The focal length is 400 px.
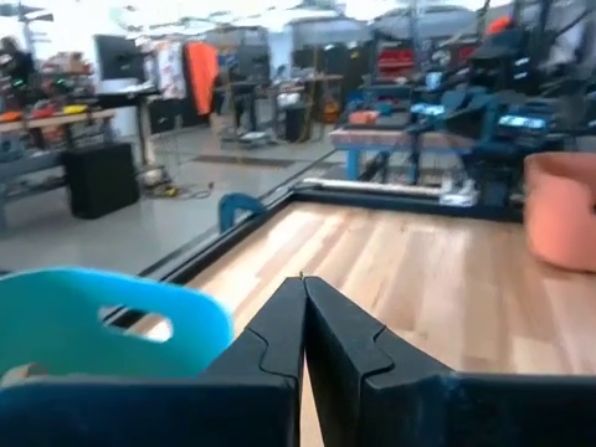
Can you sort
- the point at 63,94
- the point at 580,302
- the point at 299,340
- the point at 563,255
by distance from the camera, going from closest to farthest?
the point at 299,340 < the point at 580,302 < the point at 563,255 < the point at 63,94

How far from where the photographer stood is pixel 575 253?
520 millimetres

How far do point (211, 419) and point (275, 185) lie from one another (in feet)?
13.850

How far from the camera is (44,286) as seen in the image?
0.862 ft

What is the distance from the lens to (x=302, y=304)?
8.6 cm

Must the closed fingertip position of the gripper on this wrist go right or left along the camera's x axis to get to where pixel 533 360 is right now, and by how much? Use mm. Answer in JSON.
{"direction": "right", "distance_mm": 205}

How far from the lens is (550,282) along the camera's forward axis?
503mm

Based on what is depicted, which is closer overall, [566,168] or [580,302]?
[580,302]

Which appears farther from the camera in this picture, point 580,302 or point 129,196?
point 129,196

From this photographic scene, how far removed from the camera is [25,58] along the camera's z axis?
3311 mm

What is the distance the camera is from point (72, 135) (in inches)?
139.39

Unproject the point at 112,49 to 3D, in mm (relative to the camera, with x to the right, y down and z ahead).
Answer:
(-1817, -1707, 3806)

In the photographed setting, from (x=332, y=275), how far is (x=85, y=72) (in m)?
4.333

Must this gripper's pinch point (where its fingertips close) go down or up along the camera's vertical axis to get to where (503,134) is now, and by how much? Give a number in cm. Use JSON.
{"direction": "up", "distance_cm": 13.6}

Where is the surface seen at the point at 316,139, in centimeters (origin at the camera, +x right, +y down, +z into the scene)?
(24.7, -120.7, 585.0)

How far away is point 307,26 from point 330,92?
0.906 meters

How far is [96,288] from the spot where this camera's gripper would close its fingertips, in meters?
0.199

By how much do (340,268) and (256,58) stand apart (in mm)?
5555

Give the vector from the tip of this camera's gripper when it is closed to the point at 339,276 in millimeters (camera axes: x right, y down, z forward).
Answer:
(50, 48, 413)

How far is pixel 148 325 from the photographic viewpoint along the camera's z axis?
0.411m

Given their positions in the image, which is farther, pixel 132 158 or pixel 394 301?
pixel 132 158

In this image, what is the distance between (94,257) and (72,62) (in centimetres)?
247.9

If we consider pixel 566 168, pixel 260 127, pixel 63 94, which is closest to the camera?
pixel 566 168

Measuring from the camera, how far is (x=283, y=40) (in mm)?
5453

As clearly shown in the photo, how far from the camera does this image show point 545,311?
17.45 inches

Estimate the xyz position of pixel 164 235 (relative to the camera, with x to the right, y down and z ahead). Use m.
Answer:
(-1.044, 0.092, 3.074)

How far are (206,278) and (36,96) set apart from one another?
3.752 m
